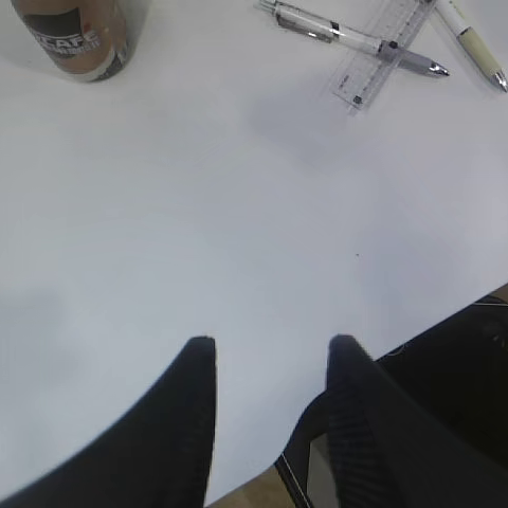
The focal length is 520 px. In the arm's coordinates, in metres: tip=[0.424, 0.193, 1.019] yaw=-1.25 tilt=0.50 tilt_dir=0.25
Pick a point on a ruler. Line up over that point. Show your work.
Ruler: at (359, 84)
Going straight down, the gripper lands at: (253, 327)
Offset right in the picture ~ 0.077 m
Offset up in the picture ~ 0.179 m
Picture right, in the arm's axes = (cos(yaw), sin(yaw)) = (cos(-1.25), sin(-1.25)) = (0.315, -0.949)
Picture up, in the arm's axes = (-sin(yaw), cos(yaw)) = (0.949, 0.315)
Move = offset right * picture right + offset up * picture up = 0.077 * (0.315, -0.949) + 0.179 * (0.949, 0.315) = (0.194, -0.017) m
Goal = tip + move = (0.424, 0.193) + (0.194, -0.017) = (0.618, 0.176) m
Distance to move = sqrt(0.194**2 + (-0.017)**2) = 0.195 m
Lined up before the move (within 0.02 m)? 0.195 >= 0.02, so no
